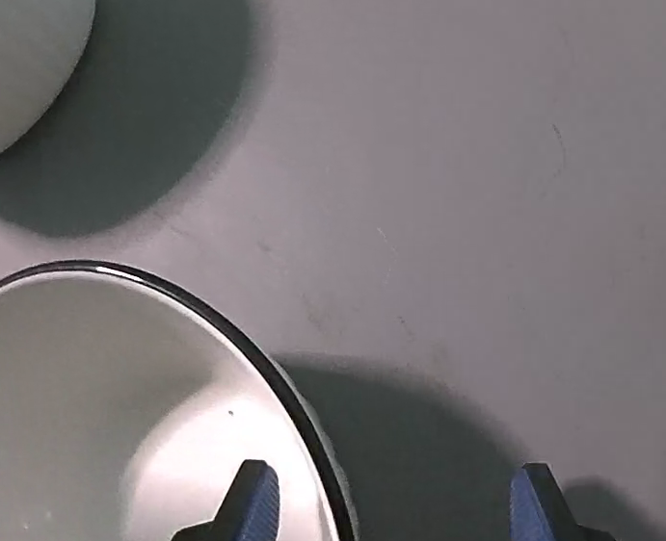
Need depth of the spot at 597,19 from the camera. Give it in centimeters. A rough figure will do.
14
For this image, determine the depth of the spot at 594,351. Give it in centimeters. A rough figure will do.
13
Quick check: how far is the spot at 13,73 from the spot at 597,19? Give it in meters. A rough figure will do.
0.16
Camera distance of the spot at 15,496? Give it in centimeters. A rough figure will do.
13
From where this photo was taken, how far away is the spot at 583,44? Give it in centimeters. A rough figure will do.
14
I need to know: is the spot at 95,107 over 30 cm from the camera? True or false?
false
